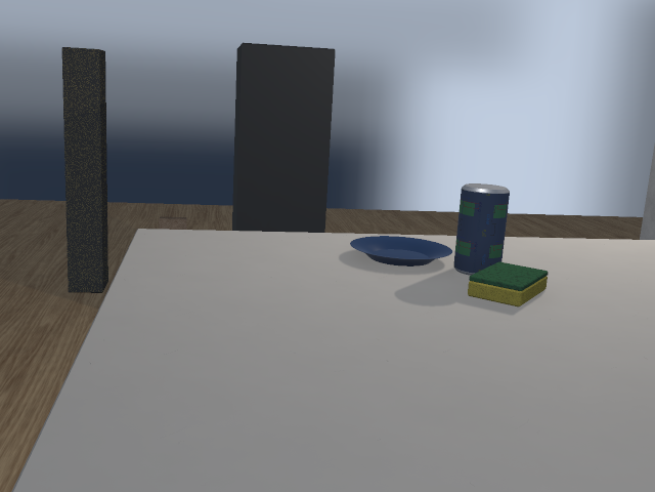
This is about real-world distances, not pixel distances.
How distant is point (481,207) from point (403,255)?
156 mm

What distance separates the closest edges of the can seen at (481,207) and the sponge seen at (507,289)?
13 mm

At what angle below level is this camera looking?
13 deg

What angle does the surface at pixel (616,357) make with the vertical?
90 deg

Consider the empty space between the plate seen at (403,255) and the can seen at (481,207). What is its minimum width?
8 mm

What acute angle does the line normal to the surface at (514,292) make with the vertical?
89 deg

